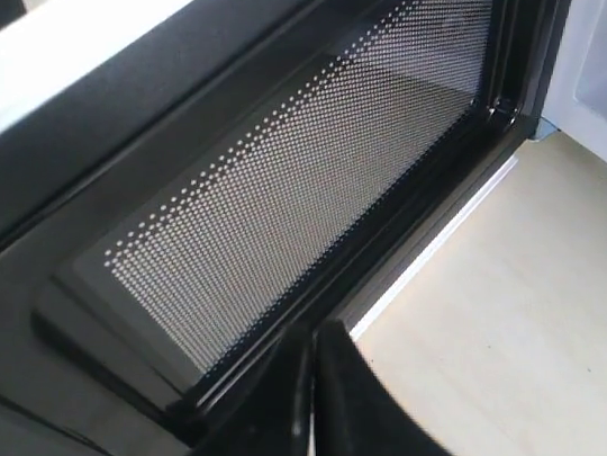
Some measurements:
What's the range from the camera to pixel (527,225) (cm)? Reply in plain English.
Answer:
Its depth is about 36.9 cm.
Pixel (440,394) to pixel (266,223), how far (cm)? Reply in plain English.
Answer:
About 16.0 cm.
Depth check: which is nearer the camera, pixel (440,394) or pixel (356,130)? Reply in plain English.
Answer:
That would be pixel (356,130).
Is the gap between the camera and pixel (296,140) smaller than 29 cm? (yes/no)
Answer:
Yes
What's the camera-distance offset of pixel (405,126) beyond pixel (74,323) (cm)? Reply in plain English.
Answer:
Just about 10.9 cm.
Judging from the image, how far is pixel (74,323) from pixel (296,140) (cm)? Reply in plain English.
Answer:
Best guess: 10.3 cm.
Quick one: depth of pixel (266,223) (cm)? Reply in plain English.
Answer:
It's about 23.5 cm away.
